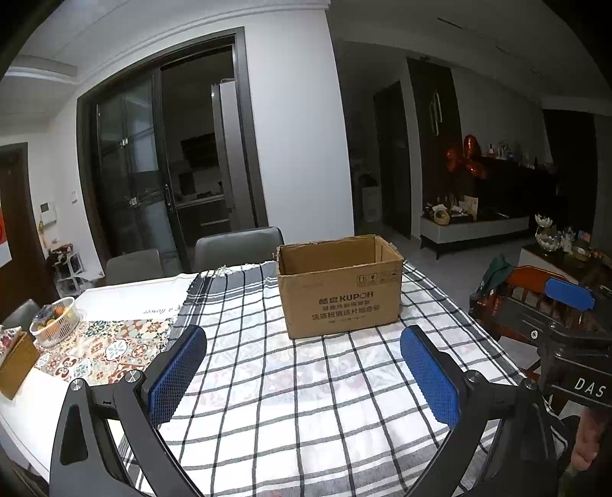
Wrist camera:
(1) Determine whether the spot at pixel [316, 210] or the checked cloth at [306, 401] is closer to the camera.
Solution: The checked cloth at [306, 401]
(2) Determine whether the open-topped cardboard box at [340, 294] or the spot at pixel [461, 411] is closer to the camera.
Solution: The spot at pixel [461, 411]
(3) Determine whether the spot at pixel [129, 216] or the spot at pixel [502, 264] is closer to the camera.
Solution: The spot at pixel [502, 264]
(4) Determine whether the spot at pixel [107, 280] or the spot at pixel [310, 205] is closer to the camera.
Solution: The spot at pixel [107, 280]
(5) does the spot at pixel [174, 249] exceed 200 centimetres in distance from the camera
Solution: No
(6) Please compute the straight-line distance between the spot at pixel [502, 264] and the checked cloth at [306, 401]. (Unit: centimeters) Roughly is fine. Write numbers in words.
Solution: Sixty centimetres
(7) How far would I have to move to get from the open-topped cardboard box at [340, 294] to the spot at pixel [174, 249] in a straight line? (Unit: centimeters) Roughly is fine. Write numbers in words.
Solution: One hundred sixty-eight centimetres
